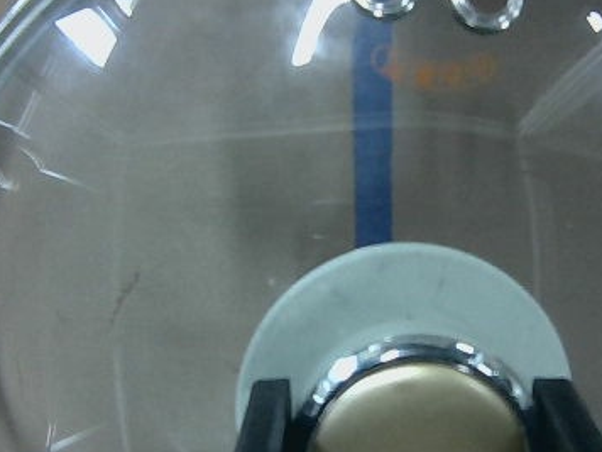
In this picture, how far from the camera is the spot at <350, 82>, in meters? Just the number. 0.209
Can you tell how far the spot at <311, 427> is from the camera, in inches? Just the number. 5.2
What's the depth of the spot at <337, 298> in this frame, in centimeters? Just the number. 15.3
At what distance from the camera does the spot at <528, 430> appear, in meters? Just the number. 0.130
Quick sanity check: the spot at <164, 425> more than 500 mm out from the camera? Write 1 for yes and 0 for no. 0
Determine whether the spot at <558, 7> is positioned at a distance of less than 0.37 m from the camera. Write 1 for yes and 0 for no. 1
